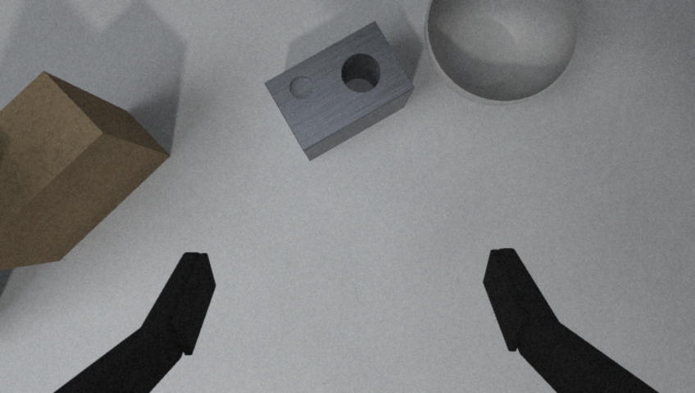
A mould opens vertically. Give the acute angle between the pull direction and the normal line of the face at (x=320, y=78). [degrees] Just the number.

0

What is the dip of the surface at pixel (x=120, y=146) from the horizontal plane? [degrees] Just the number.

90

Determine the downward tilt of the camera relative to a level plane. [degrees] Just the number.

87

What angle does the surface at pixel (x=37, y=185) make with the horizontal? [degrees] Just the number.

0

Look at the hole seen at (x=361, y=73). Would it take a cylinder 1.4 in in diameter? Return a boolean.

false

